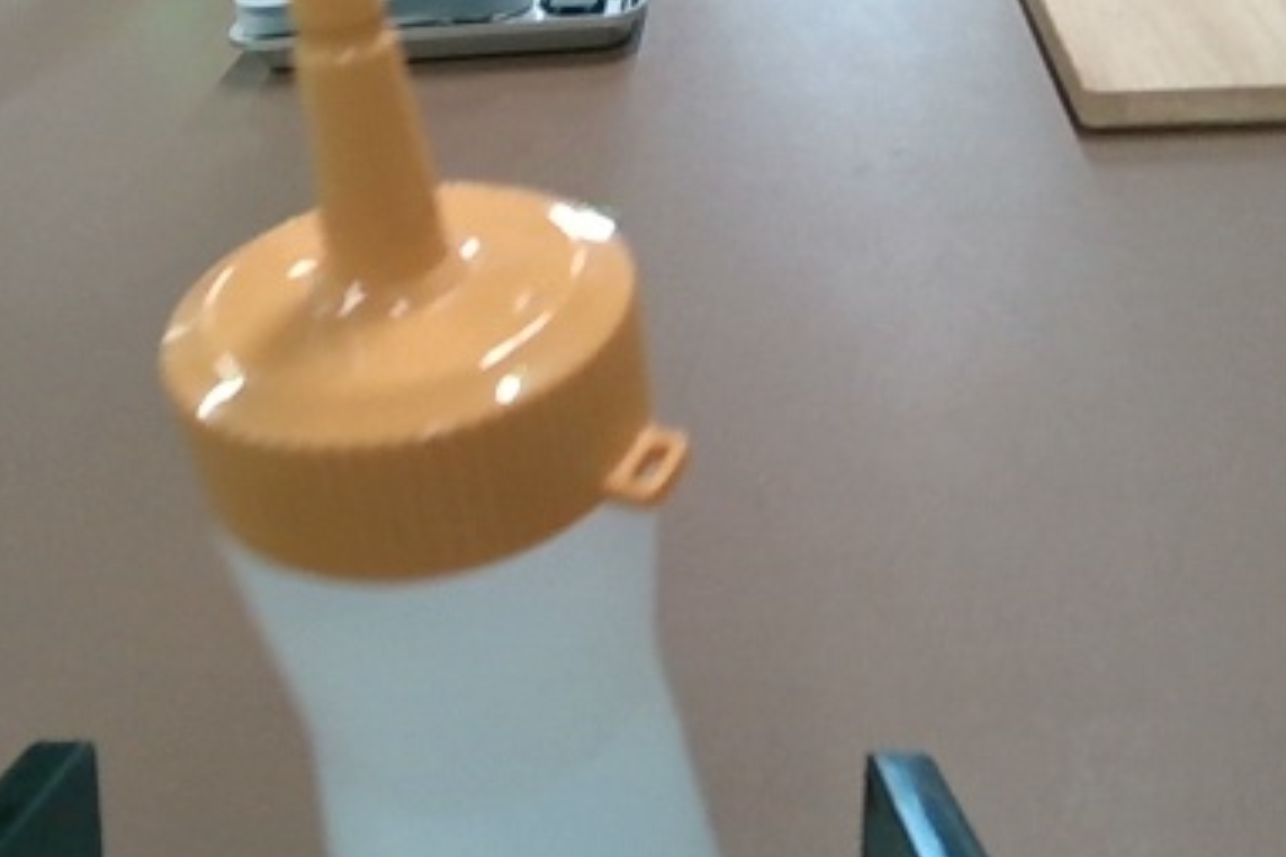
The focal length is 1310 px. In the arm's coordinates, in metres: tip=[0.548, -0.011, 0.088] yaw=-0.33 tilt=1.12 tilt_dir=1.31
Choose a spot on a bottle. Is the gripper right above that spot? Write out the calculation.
Bottle: pixel (484, 838)
Going straight down, the gripper lands at: (493, 777)
Error right in the picture: about -0.002 m
Error up in the picture: about -0.005 m
Picture right, in the arm's axes = (cos(yaw), sin(yaw)) = (cos(-0.33), sin(-0.33)) = (0.946, -0.324)
Picture up, in the arm's axes = (-sin(yaw), cos(yaw)) = (0.324, 0.946)
Move = error right * picture right + error up * picture up = -0.002 * (0.946, -0.324) + (-0.005) * (0.324, 0.946) = (-0.004, -0.004) m
New position = tip + move = (0.548, -0.011) + (-0.004, -0.004) = (0.544, -0.015) m
Length of the move = sqrt((-0.004)^2 + (-0.004)^2) = 0.006 m
Lined up (within 0.02 m)? 0.006 < 0.02, so yes
